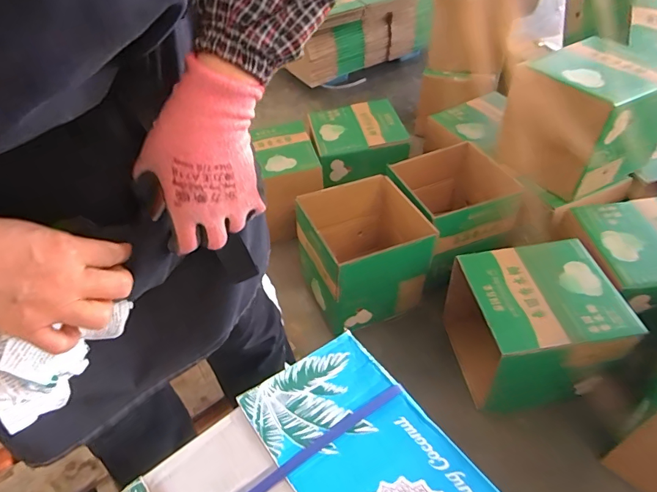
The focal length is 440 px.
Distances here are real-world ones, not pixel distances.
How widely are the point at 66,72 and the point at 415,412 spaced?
0.46 m

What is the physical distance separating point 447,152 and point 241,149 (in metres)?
1.16

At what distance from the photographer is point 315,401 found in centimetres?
49.4

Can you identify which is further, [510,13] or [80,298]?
[510,13]

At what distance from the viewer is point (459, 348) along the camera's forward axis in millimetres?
1140

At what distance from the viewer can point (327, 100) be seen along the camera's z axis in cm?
206.9

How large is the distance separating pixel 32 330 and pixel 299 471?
0.931ft

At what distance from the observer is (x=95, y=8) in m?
0.17

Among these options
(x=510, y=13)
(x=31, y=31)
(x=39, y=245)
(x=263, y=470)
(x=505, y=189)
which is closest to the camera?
(x=31, y=31)

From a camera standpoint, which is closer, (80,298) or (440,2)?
(80,298)

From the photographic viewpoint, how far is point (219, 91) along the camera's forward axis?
302 millimetres

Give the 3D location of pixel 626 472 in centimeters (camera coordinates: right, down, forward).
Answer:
(61.1, 46.6, 92.1)

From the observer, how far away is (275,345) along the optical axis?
2.388 feet

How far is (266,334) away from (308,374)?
17.7 cm

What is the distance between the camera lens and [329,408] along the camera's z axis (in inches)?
19.29

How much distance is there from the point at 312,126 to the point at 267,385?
1.11 meters

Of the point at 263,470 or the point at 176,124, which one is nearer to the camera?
the point at 176,124

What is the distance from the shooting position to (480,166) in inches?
50.90

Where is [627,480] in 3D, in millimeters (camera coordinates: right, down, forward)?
(618, 486, 928)

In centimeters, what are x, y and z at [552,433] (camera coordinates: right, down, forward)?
(52.5, 44.2, 104.9)

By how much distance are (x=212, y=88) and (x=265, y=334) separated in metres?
0.45

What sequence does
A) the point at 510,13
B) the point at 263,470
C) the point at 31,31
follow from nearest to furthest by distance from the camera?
the point at 31,31
the point at 263,470
the point at 510,13

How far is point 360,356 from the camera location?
541mm
